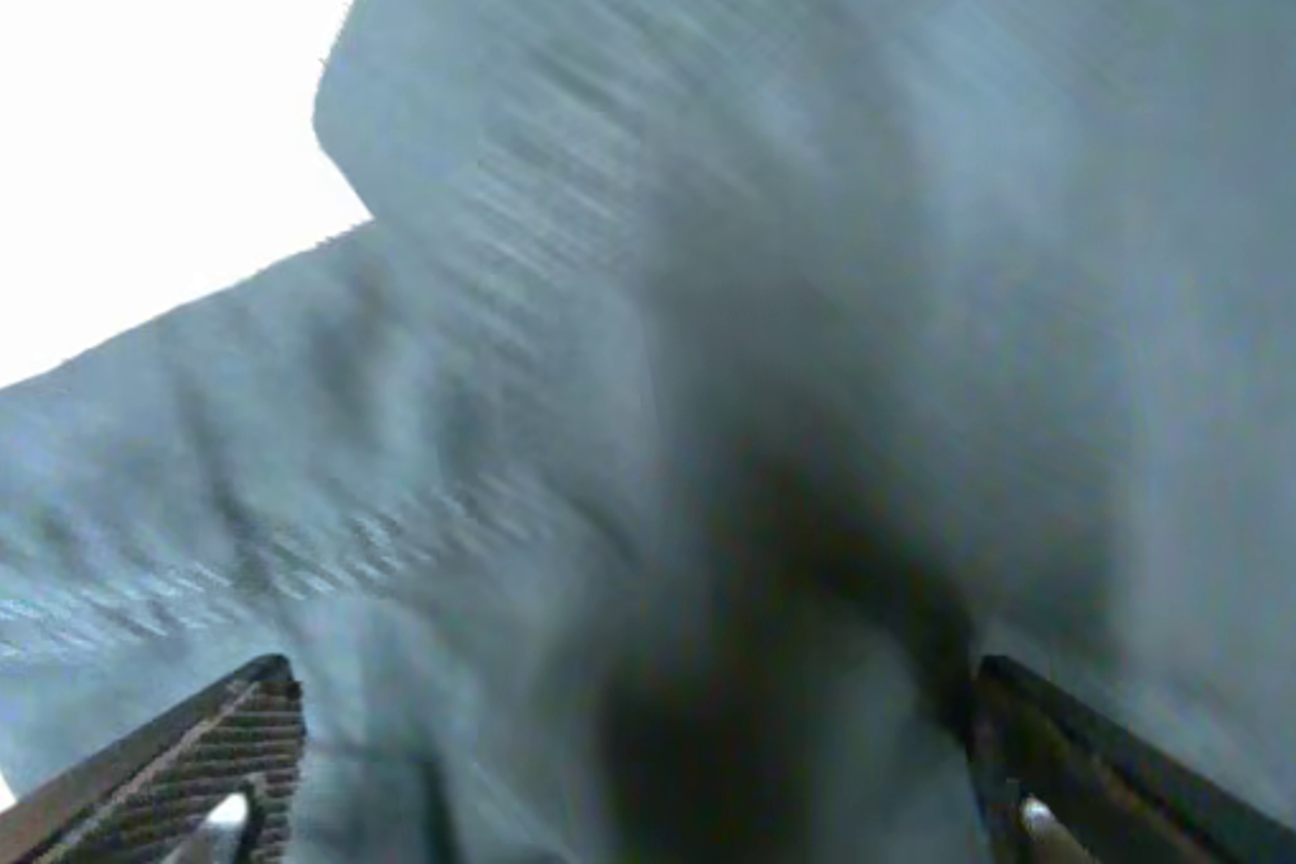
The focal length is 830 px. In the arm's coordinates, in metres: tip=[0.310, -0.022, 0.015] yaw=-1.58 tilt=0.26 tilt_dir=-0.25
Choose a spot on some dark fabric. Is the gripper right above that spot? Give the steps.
Dark fabric: at (870, 344)
Where the gripper would land: (624, 603)
Offset right in the picture ≈ 0.033 m
Offset up in the picture ≈ 0.038 m
Picture right, in the arm's axes = (cos(yaw), sin(yaw)) = (cos(-1.58), sin(-1.58)) = (-0.009, -1.000)
Picture up, in the arm's axes = (-sin(yaw), cos(yaw)) = (1.000, -0.009)
Move = offset right * picture right + offset up * picture up = 0.033 * (-0.009, -1.000) + 0.038 * (1.000, -0.009) = (0.038, -0.033) m
New position = tip + move = (0.310, -0.022) + (0.038, -0.033) = (0.348, -0.055) m
Length of the move = sqrt(0.038^2 + (-0.033)^2) = 0.050 m
Lined up (within 0.02 m)? 0.050 >= 0.02, so no
